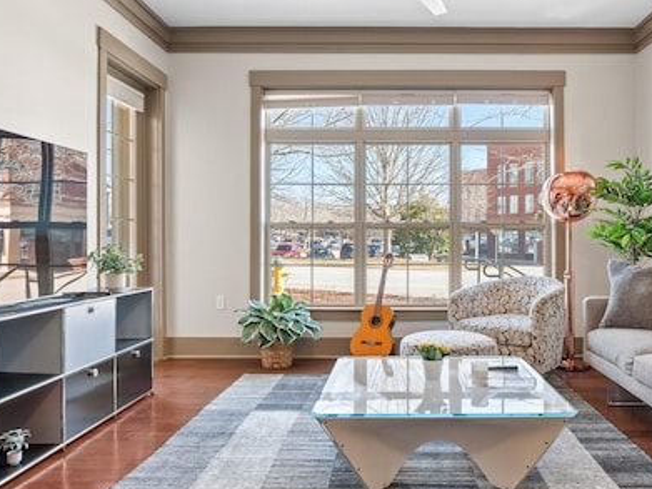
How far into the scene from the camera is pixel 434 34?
495 cm

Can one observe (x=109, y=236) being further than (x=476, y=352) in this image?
Yes

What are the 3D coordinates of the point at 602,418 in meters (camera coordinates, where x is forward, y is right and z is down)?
(3.23, 1.62, 1.02)

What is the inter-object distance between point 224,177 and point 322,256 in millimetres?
1098

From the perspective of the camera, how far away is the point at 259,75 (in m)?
5.18

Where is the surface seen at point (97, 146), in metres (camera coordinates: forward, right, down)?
(4.12, -1.50, -0.66)

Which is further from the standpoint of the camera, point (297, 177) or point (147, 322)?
point (297, 177)

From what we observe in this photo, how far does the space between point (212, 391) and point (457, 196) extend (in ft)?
8.57

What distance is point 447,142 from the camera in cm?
511

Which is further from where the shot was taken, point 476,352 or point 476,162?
point 476,162

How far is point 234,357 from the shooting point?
5.22m

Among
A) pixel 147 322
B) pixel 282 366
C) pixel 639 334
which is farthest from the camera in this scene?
pixel 282 366

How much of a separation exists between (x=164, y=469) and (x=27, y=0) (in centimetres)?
259

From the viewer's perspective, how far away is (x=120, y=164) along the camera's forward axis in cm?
494

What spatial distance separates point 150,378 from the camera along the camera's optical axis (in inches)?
162

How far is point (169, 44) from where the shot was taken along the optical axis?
207 inches

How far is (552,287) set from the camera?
169 inches

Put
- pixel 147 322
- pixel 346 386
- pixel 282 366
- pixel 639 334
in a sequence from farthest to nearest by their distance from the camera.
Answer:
pixel 282 366, pixel 147 322, pixel 639 334, pixel 346 386

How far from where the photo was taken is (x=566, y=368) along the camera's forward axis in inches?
174

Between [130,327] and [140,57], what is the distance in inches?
83.5

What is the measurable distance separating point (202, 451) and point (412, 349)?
1531 mm

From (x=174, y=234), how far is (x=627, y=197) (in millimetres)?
3760

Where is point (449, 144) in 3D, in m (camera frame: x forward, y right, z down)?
(5.12, 1.11, -0.90)
